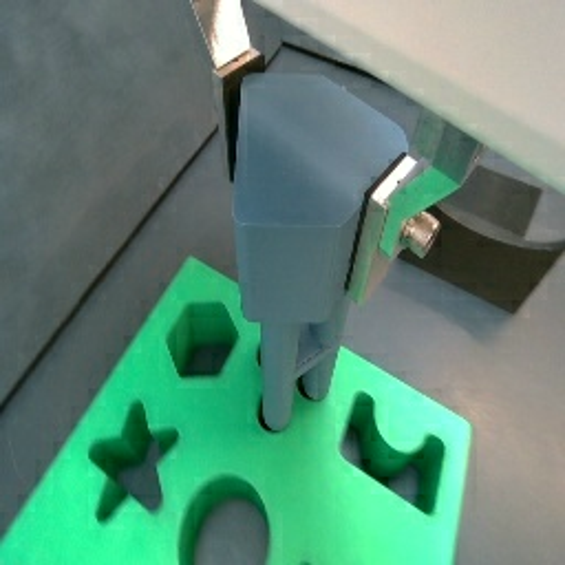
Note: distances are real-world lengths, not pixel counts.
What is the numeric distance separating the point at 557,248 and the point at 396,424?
17.5cm

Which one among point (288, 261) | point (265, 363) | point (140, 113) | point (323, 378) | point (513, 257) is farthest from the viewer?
point (140, 113)

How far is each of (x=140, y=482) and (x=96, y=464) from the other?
1.57 inches

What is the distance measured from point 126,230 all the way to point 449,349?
32.4 cm

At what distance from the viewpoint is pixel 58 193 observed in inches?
12.21

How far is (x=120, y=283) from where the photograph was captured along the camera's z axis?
0.335 meters

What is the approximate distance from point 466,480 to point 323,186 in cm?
22.9

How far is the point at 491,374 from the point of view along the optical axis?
29.5 cm

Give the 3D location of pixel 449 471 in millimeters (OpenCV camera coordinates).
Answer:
(107, 87, 212)

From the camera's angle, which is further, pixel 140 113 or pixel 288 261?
pixel 140 113

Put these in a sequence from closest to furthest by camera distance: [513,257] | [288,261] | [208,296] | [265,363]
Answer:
[288,261] < [265,363] < [208,296] < [513,257]

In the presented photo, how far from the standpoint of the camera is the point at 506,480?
0.256 metres

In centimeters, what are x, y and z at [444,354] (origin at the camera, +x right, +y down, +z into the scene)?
(14.9, 4.6, 30.3)

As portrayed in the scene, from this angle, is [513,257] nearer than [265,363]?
No

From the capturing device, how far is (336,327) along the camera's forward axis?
0.608 ft

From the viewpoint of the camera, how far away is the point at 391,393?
0.771 ft

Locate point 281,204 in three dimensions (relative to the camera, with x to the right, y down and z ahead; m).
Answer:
(0.002, -0.020, 0.116)

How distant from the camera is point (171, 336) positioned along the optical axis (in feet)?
0.849

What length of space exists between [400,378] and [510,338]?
0.364 ft

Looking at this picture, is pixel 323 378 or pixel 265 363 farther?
pixel 323 378

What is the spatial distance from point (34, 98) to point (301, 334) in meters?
0.287

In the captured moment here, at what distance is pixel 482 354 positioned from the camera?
30.3cm

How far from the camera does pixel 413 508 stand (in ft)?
0.664
